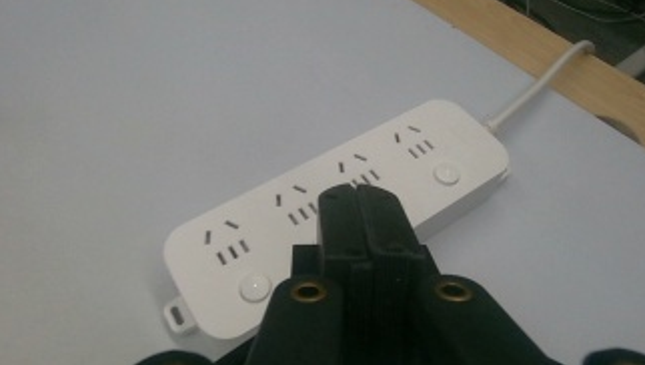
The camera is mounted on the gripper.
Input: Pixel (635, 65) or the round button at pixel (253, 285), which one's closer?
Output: The nearer one is the round button at pixel (253, 285).
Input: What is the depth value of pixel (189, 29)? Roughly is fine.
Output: It's roughly 0.36 metres from the lens.
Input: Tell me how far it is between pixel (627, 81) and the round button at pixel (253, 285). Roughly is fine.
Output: The distance is about 0.37 metres.
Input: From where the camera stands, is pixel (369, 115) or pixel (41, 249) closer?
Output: Pixel (41, 249) sits closer.
